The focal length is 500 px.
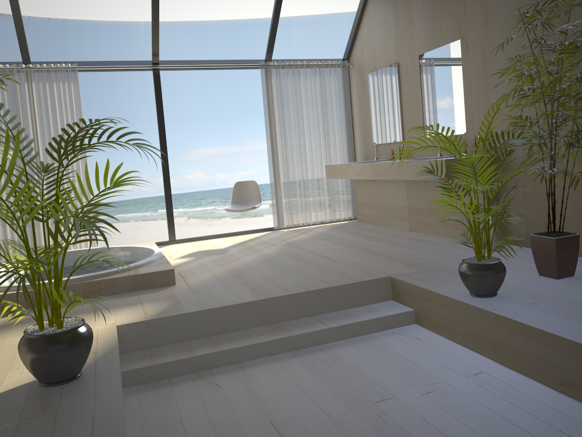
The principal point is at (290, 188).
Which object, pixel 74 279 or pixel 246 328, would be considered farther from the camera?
pixel 74 279

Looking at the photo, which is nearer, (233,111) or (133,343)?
(133,343)

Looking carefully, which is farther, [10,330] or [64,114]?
[64,114]

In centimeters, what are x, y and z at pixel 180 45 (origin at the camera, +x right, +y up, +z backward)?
(-350, 451, -1593)

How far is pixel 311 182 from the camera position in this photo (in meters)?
6.45

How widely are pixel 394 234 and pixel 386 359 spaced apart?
264 centimetres

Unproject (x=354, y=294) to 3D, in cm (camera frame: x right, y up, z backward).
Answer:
(43, -73, -344)

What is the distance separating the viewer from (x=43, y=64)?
17.4ft

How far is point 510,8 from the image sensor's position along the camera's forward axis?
403cm

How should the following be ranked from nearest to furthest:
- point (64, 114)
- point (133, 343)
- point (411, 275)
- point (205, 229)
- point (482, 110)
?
point (133, 343)
point (411, 275)
point (482, 110)
point (64, 114)
point (205, 229)

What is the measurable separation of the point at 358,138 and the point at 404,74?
1303 millimetres

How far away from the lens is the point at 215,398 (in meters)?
2.47

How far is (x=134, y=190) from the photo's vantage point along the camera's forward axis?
15.6 m

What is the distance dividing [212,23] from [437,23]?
40.8ft

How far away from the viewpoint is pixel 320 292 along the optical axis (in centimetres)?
336

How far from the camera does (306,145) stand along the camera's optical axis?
637 cm

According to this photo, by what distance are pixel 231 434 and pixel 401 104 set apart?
14.0 feet

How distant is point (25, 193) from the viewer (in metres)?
2.25

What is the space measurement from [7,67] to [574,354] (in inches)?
217

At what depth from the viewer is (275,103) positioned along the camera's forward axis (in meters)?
6.27

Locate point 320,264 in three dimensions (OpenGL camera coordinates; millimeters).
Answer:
(245, -624, -4137)

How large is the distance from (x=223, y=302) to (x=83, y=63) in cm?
369

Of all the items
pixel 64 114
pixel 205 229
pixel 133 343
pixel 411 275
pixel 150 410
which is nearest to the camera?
pixel 150 410
